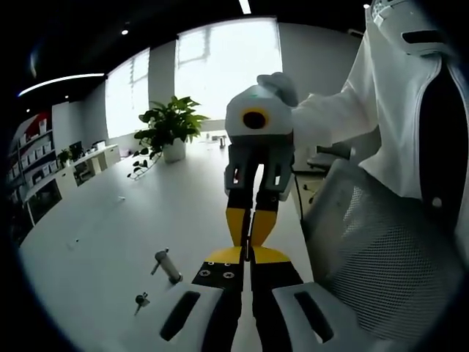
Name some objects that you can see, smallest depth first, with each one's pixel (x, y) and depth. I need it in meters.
- metal cylinder: [162, 257], 0.174 m
- green potted plant: [171, 125], 0.704 m

